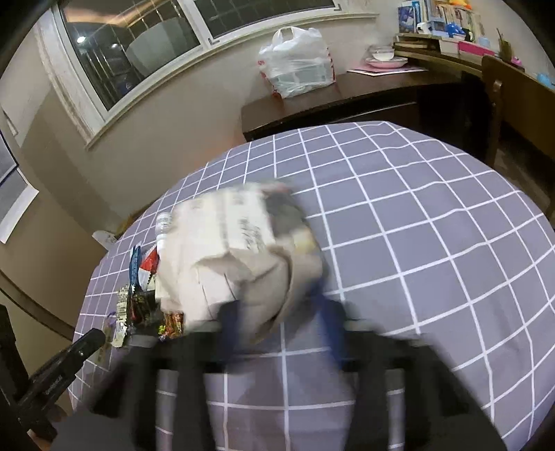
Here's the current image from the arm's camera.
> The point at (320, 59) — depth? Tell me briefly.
I'd estimate 54 cm.
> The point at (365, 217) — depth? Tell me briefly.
I'd estimate 15 cm.
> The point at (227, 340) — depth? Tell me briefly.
I'd estimate 8 cm.
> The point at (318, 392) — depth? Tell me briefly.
I'd estimate 8 cm.
